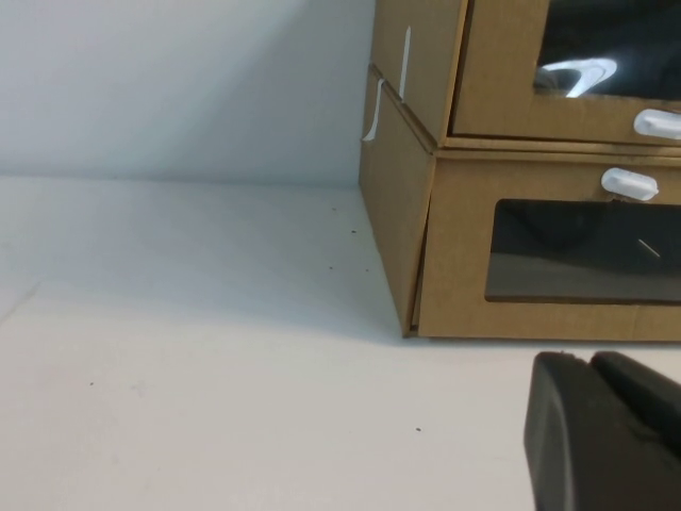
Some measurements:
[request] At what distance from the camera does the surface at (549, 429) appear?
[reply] It's 10.3 cm away.
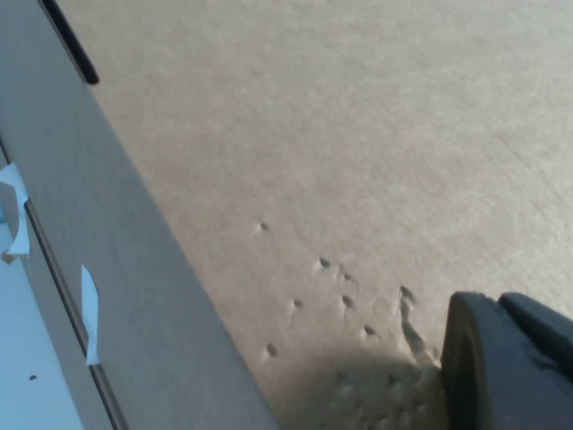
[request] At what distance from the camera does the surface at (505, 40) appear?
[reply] It's 22.6 cm away.
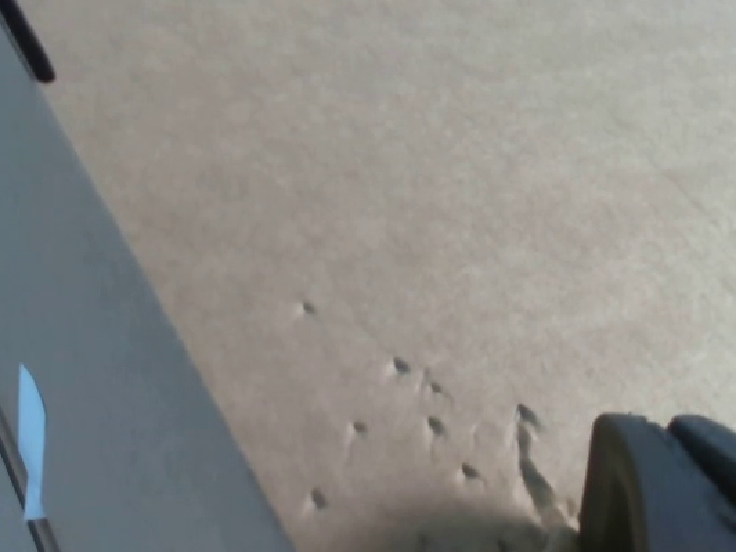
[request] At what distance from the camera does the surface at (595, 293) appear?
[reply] It's 15.4 cm away.
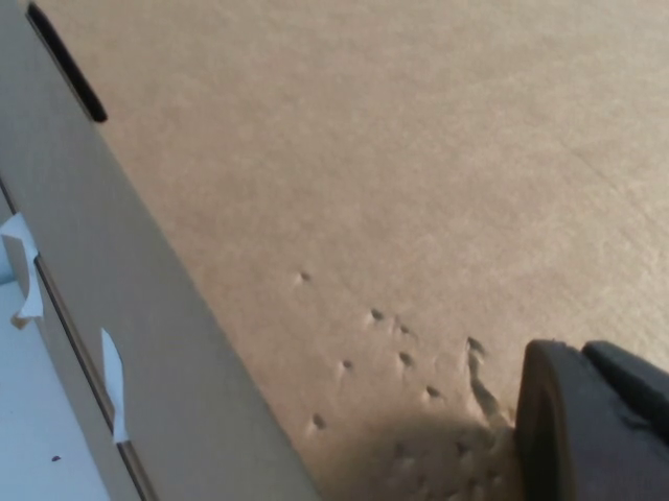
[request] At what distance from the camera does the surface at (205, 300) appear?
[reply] It's 12.4 cm away.
